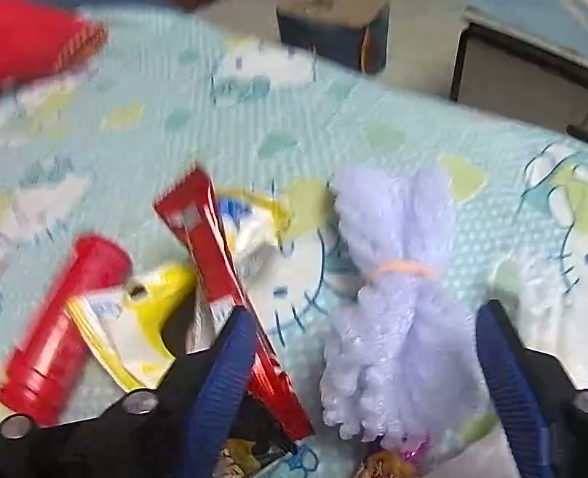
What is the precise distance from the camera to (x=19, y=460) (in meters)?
0.061

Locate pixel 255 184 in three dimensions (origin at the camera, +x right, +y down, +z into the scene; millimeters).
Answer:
(-22, -31, 256)

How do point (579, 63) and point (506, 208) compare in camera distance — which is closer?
point (506, 208)

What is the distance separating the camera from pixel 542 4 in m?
0.730

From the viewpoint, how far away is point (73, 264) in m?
0.196

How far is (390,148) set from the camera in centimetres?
26.5

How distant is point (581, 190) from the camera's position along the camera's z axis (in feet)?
0.736

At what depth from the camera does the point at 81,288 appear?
18.8 cm

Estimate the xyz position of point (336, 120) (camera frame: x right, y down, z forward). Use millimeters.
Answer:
(27, -77, 285)

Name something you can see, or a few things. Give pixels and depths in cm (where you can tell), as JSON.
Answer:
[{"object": "bed", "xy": [245, 124], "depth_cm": 29.1}, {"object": "lavender foam net", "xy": [391, 299]}, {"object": "red wrapper", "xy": [223, 269], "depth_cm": 16.1}, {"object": "red tube", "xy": [67, 331], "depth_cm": 17.9}]

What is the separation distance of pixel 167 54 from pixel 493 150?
0.281 meters

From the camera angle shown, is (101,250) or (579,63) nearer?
(101,250)

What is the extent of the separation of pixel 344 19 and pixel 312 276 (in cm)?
107.7

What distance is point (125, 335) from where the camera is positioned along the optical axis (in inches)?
6.77

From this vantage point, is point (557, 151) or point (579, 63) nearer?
point (557, 151)

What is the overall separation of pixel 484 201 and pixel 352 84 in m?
0.135

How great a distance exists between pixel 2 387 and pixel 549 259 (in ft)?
0.901

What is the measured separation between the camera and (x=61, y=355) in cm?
17.6
